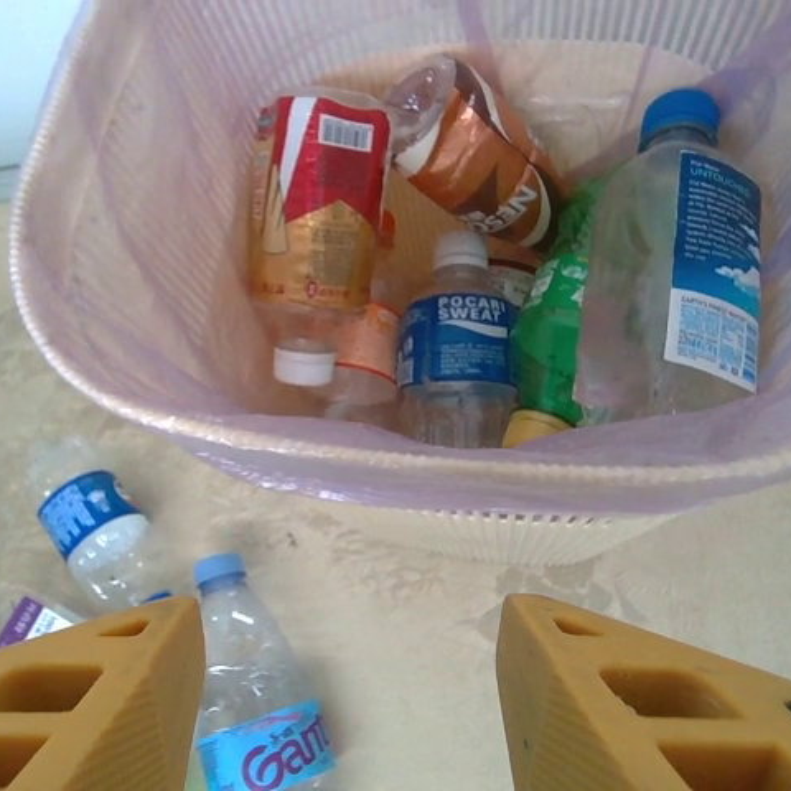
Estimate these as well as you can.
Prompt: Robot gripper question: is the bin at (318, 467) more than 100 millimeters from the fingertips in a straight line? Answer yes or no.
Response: no

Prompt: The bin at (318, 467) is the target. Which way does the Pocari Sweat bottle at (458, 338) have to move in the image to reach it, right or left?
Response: left

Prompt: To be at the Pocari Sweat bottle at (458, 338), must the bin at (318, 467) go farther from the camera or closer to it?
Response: farther

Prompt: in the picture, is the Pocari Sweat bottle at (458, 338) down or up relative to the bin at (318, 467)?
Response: up

